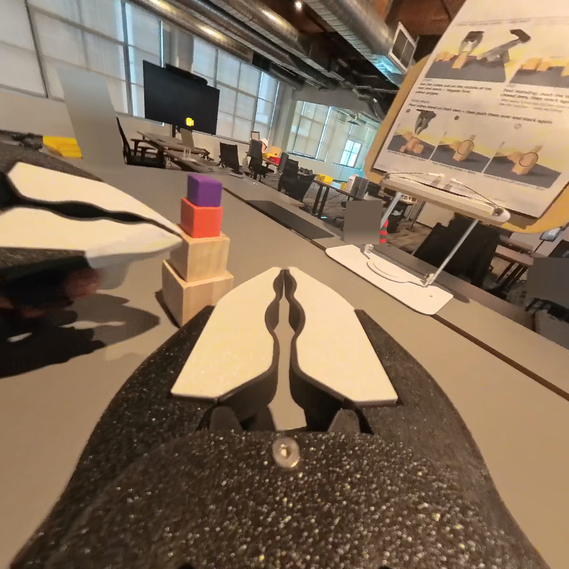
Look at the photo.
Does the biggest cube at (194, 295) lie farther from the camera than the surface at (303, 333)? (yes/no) yes
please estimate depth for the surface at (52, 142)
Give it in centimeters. roughly 197.6 cm
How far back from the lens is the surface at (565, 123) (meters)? roughly 0.326 m
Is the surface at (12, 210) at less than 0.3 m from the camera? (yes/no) yes
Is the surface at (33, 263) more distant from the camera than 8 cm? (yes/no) yes
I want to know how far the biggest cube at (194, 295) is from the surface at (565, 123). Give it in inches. roughly 20.9 in
